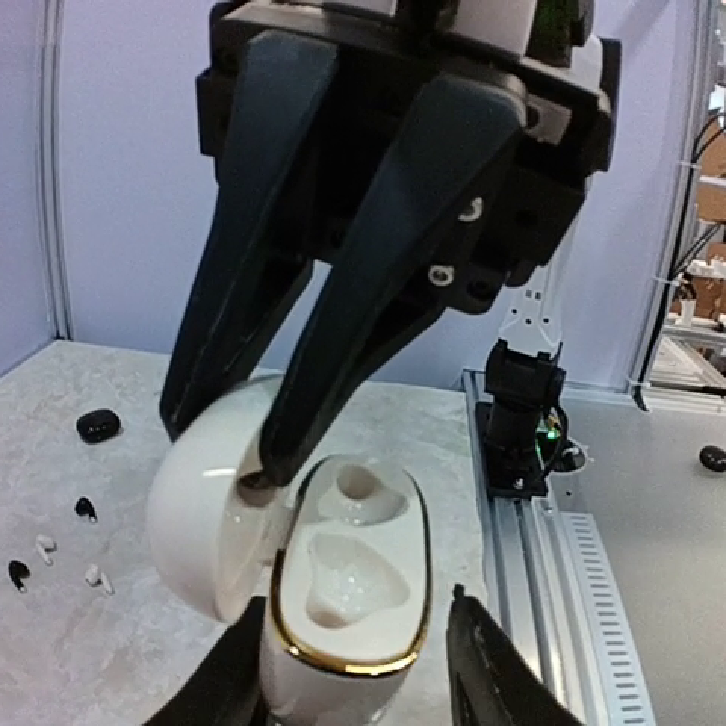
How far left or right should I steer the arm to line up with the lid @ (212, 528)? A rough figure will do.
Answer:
19 millimetres left
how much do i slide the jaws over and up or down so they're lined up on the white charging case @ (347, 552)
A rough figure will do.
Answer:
2 millimetres left / 29 millimetres up
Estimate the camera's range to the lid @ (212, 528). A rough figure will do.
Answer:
roughly 62 millimetres
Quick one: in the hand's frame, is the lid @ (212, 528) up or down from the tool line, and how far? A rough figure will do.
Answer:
40 millimetres up
